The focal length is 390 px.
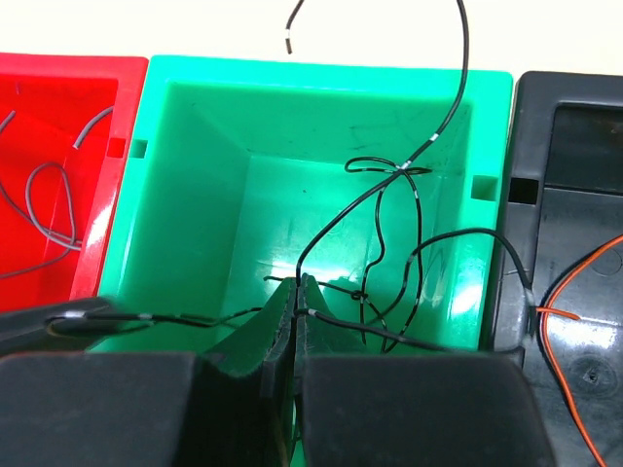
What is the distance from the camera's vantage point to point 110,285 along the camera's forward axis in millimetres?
126

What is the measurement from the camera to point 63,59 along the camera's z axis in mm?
143

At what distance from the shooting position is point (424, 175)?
174mm

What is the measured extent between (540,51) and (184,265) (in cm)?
18.8

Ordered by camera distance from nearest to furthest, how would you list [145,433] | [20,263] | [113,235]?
[145,433] < [113,235] < [20,263]

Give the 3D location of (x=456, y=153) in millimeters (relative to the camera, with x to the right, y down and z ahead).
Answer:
(47, -27, 127)

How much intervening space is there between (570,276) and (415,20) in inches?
5.61

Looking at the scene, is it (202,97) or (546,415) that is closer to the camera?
(202,97)

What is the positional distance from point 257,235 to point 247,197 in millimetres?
20

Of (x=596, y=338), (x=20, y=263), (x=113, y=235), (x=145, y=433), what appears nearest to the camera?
(x=145, y=433)

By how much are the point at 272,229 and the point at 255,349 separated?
11.8cm

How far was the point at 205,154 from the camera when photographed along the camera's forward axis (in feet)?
0.516

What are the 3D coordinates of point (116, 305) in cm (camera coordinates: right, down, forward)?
(-6.4, 2.3, 12.5)

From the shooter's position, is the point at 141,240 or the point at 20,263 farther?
the point at 20,263

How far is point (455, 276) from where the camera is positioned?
10.2 cm

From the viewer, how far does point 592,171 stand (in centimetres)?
13.5

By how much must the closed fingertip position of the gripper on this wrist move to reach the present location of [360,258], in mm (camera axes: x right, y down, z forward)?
(27, -9, 32)

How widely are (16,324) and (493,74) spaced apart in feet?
0.432

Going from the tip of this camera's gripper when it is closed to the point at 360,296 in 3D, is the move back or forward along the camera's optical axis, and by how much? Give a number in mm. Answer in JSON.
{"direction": "forward", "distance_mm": 28}

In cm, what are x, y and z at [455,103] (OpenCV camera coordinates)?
(4.0, -3.7, 10.7)

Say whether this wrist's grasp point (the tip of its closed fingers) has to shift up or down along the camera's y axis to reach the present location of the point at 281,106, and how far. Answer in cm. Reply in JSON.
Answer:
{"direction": "up", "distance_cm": 6.4}

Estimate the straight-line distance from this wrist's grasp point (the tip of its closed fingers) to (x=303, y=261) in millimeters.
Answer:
37

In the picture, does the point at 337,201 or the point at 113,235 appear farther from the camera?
the point at 337,201

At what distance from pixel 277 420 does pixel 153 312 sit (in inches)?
3.85

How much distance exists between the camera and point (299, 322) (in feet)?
0.321

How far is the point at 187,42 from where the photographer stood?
0.225 m

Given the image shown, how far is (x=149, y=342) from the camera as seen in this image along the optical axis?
14.4 centimetres
